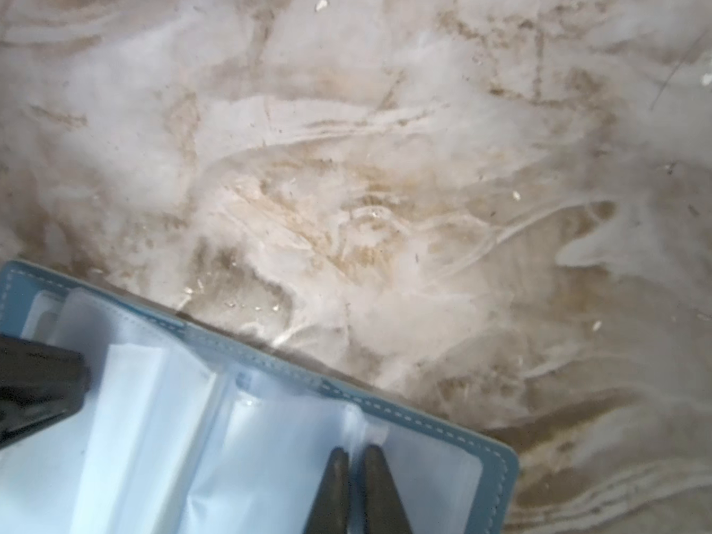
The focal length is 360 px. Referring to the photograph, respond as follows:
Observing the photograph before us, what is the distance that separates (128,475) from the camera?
4.05 inches

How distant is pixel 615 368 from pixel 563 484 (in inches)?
1.32

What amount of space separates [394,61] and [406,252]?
2.01 inches

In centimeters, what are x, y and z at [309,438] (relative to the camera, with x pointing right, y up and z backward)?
(-1.3, -4.5, -10.2)

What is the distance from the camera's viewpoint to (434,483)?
0.330 ft

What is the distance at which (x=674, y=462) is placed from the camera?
0.10 m

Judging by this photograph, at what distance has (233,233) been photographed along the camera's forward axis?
10.5cm

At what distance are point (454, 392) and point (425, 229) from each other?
0.04m

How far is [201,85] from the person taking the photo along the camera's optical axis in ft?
0.35

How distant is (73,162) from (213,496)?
10.2 cm

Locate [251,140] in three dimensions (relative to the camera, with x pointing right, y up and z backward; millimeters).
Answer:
(-31, 35, -104)

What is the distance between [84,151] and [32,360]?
5.8 cm

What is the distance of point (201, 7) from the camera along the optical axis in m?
0.10

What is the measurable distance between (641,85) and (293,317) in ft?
0.37

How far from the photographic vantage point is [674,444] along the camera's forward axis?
0.10m

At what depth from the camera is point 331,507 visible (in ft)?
0.24

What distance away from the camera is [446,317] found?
0.10m

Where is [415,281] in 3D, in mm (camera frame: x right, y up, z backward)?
(17, -4, -102)
